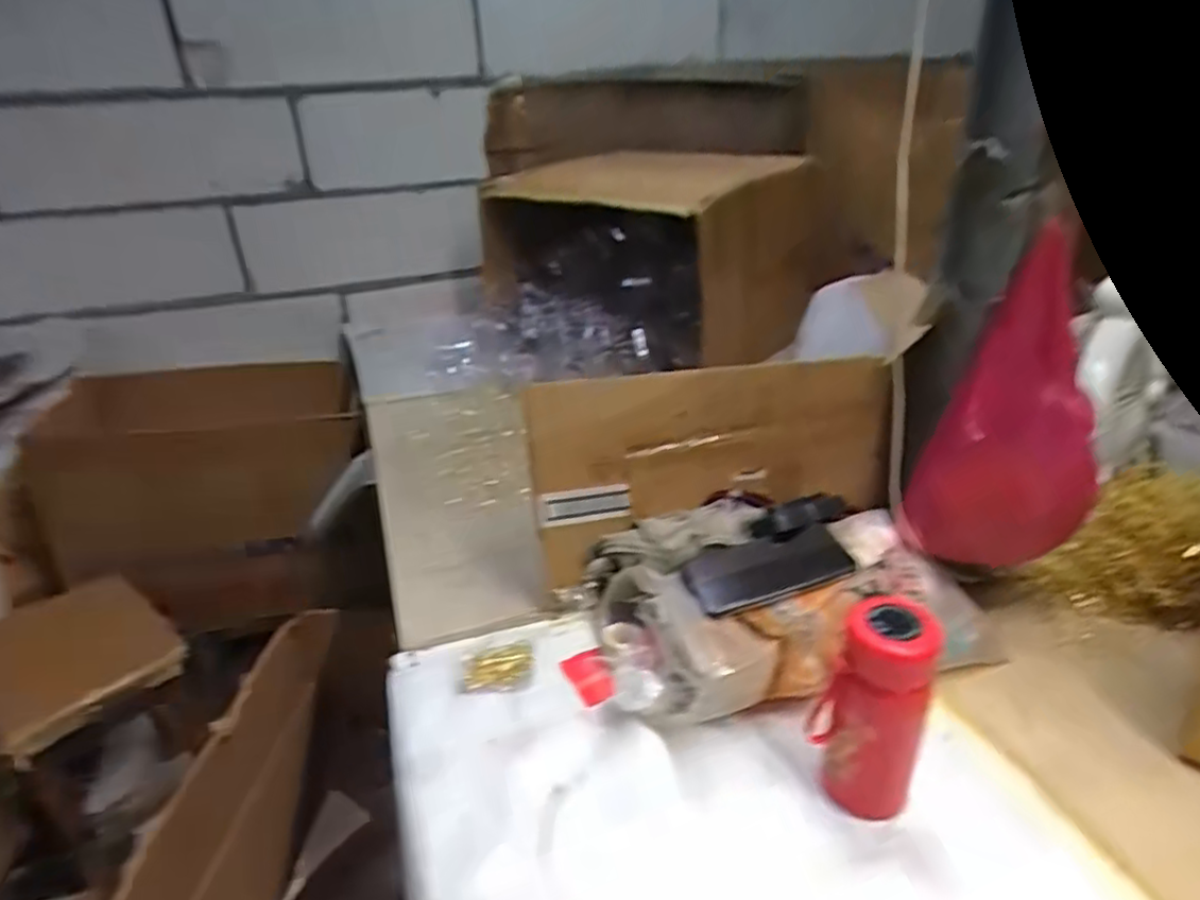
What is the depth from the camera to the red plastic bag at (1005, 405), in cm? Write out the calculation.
Opposite edges: (1069, 246), (917, 539)
Physical size across the line of sight ≈ 30.9 cm
Size in the image = √((1069 - 917)² + (539 - 246)²) = 330 px
Focal length ≈ 720 px
Depth = focal length × physical size / size in the image = 720 × 30.9 / 330 = 67.4 cm
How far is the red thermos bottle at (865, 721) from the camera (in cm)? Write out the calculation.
Opposite edges: (900, 595), (849, 814)
Physical size across the line of sight ≈ 17.5 cm
Size in the image = √((900 - 849)² + (814 - 595)²) = 225 px
Depth = focal length × physical size / size in the image = 720 × 17.5 / 225 = 56.0 cm
